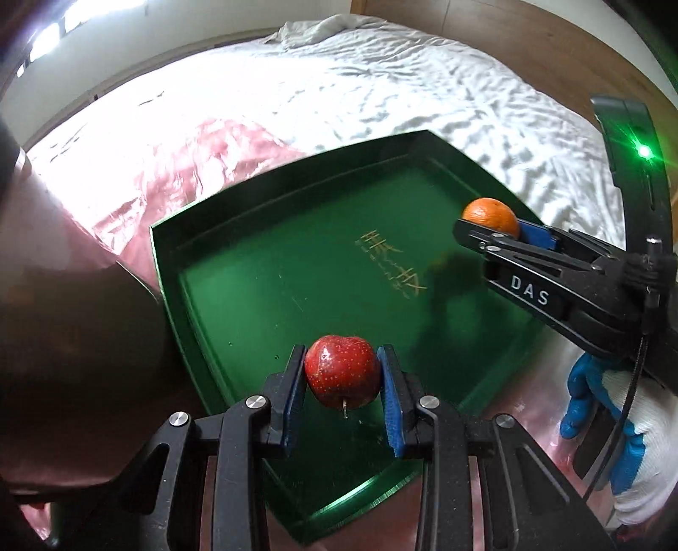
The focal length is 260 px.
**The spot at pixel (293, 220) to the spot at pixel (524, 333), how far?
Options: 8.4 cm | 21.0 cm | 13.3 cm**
21.0 cm

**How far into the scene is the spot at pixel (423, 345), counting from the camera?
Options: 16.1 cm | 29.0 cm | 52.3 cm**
16.1 cm

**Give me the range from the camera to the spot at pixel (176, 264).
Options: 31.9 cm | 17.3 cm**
17.3 cm

